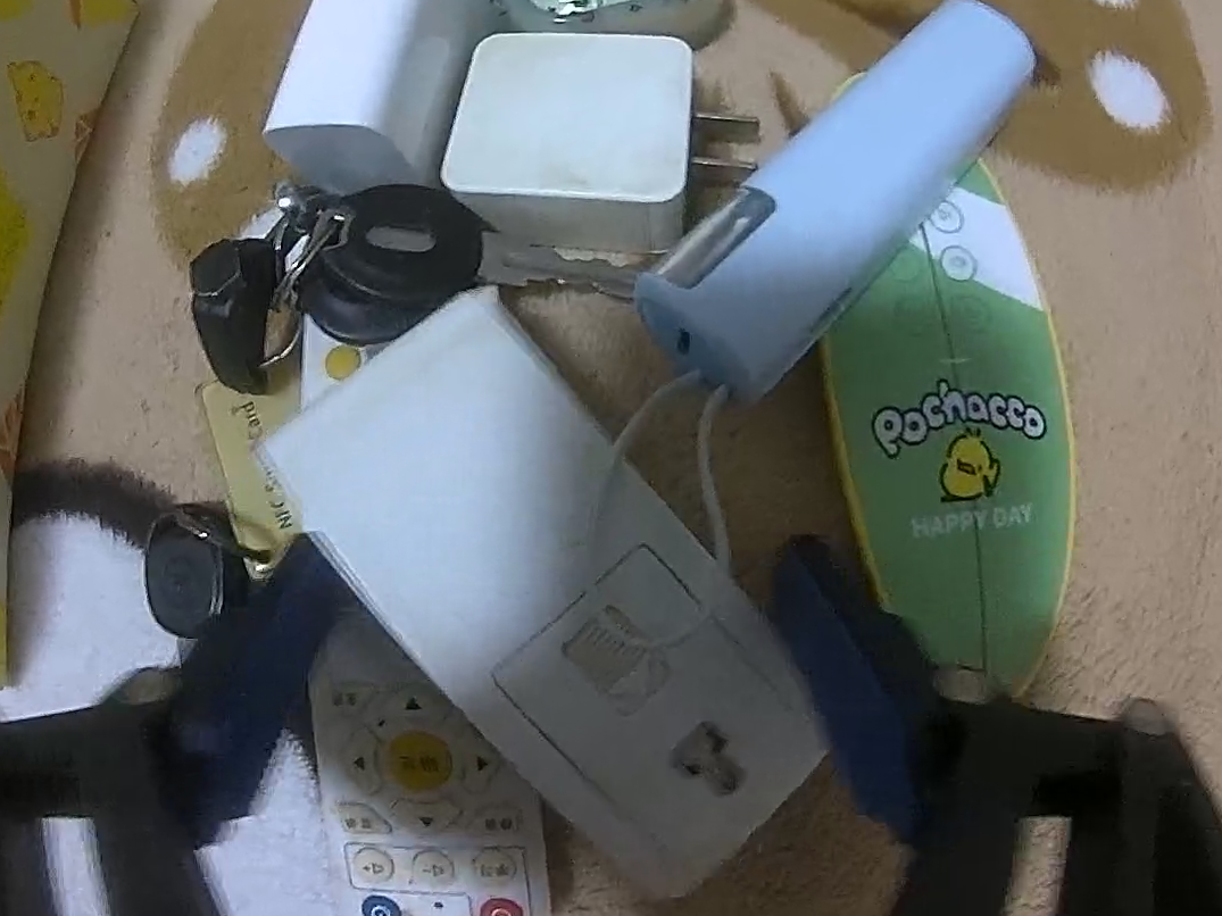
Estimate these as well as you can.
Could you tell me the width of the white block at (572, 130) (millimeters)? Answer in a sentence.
To grasp the white block at (572, 130), the gripper must open about 50 millimetres.

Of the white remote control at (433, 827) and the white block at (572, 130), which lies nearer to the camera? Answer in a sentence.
In the depth comparison of the white remote control at (433, 827) and the white block at (572, 130), the closer one is the white remote control.

